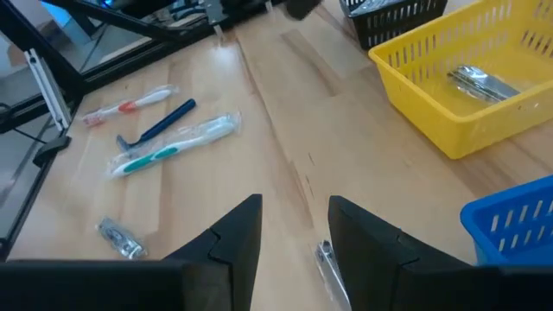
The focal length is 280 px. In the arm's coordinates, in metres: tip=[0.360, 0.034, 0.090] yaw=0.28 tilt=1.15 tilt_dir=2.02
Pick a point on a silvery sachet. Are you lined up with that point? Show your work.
Silvery sachet: pixel (328, 265)
Going straight down, the gripper lands at: (344, 290)
Gap right in the image ≈ -0.008 m
Gap up in the image ≈ 0.017 m
Image right, in the arm's axes = (cos(yaw), sin(yaw)) = (cos(0.28), sin(0.28)) = (0.961, 0.276)
Image up, in the arm's axes = (-sin(yaw), cos(yaw)) = (-0.276, 0.961)
Move = gap right · image right + gap up · image up = -0.008 · (0.961, 0.276) + 0.017 · (-0.276, 0.961) = (-0.012, 0.014) m
Target = tip + move = (0.360, 0.034) + (-0.012, 0.014) = (0.348, 0.048) m
Length of the move = √((-0.012)² + 0.014²) = 0.018 m
Lined up (within 0.02 m)? 0.018 < 0.02, so yes
